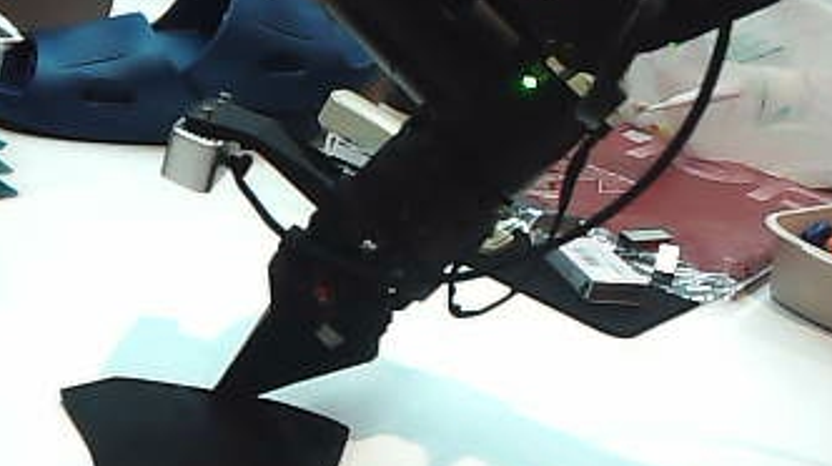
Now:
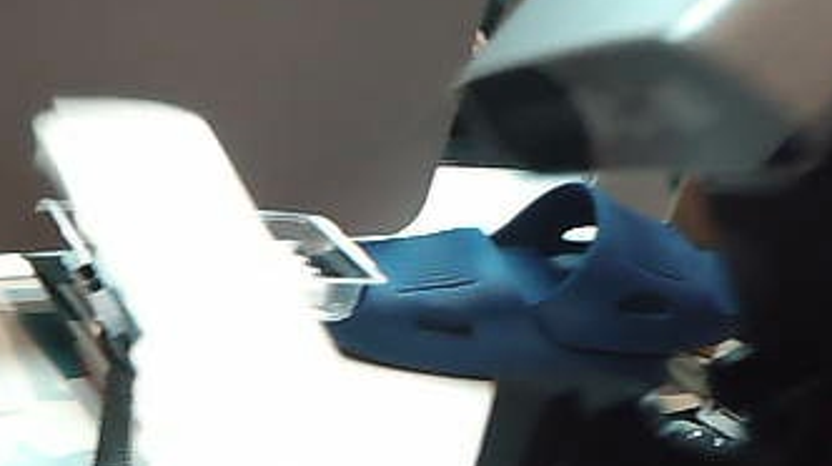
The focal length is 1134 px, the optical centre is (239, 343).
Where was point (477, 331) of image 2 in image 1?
[138, 99]
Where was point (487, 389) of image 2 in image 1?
[153, 151]
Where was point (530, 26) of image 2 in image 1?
moved
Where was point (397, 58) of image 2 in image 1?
out of view
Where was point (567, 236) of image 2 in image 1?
[220, 15]
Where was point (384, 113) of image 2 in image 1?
out of view
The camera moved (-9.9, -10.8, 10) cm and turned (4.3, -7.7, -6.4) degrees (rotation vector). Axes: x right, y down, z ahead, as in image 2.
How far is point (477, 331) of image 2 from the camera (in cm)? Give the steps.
In image 1: (138, 99)
Lens distortion: small
With the camera's turn undone = (138, 99) rotated by (-4.3, 7.7, 6.4) degrees = (313, 186)
Disparity in x = 313 - 477 = -164 px
Pixels from centre = 313 - 239 = 74 px
Depth = (focal length * move right - pixels from centre * move ahead) / disparity = (1134 * (-9.9) - 74 * 10) / (-164) = (-11226.6 - 740) / (-164) = -11966.6 / (-164) = 73.0 cm
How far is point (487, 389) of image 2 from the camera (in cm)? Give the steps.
In image 1: (153, 151)
Lens distortion: small
With the camera's turn undone = (153, 151) rotated by (-4.3, 7.7, 6.4) degrees = (322, 238)
Disparity in x = 322 - 487 = -165 px
Pixels from centre = 322 - 239 = 83 px
Depth = (focal length * move right - pixels from centre * move ahead) / disparity = (1134 * (-9.9) - 83 * 10) / (-165) = (-11226.6 - 830) / (-165) = -12056.6 / (-165) = 73.1 cm
